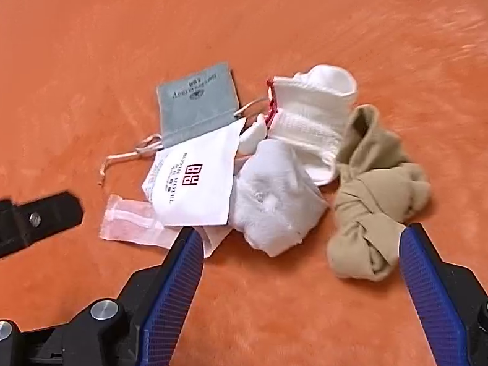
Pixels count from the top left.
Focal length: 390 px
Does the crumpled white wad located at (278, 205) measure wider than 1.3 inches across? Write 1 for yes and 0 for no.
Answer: 1
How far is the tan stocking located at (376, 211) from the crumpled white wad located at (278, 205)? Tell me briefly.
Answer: Roughly 2.2 inches in a straight line.
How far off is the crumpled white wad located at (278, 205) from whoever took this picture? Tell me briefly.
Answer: Approximately 8.5 inches.
